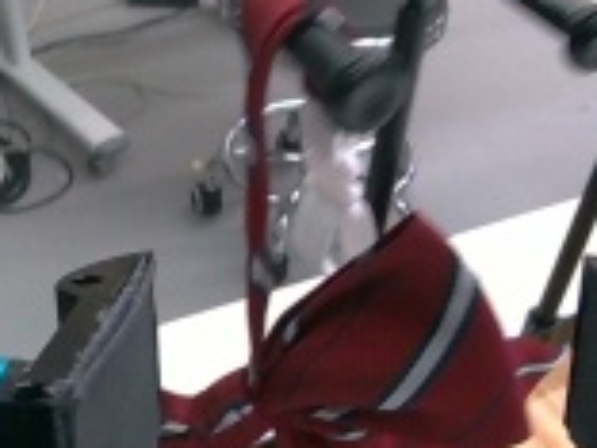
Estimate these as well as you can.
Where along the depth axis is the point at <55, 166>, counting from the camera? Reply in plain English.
The point at <55, 166> is at a depth of 1.57 meters.
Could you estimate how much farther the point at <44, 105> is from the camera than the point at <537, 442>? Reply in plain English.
The point at <44, 105> sits deeper in the scene than the point at <537, 442>, by 1.36 meters.
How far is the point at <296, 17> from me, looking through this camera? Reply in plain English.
The point at <296, 17> appears at a camera distance of 0.13 meters.
